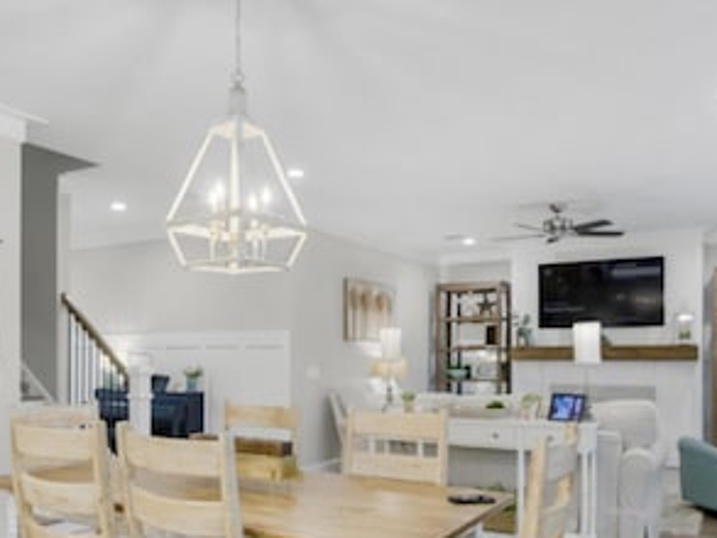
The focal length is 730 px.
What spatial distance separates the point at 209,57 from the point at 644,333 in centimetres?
658

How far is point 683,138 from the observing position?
501cm

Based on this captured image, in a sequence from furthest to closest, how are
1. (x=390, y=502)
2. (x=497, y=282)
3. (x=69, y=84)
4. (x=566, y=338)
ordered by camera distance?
(x=497, y=282) > (x=566, y=338) > (x=69, y=84) > (x=390, y=502)

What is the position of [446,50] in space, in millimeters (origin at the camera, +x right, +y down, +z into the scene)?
(401, -1000, 3605)

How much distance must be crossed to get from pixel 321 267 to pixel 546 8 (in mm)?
5019

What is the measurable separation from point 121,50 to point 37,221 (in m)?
1.85

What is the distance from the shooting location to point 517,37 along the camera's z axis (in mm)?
3490

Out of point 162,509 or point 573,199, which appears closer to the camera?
point 162,509

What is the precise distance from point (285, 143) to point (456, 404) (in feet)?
7.23

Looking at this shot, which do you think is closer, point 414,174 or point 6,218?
point 6,218

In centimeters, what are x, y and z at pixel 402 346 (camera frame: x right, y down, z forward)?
(58, 109, 993)

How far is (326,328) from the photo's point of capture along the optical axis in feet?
26.2

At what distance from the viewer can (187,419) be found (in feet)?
24.3

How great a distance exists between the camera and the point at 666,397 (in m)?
8.20

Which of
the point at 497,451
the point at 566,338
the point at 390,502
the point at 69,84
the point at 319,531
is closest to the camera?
the point at 319,531

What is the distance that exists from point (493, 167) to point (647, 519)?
9.00ft

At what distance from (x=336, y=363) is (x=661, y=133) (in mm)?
4357

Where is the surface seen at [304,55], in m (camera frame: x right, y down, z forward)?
(-0.27, -0.99, 3.61)

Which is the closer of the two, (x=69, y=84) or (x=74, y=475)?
(x=74, y=475)

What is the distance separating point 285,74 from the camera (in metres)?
3.84

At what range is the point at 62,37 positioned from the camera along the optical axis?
133 inches

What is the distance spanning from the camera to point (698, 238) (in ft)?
27.6

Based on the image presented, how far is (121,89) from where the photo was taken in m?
3.99
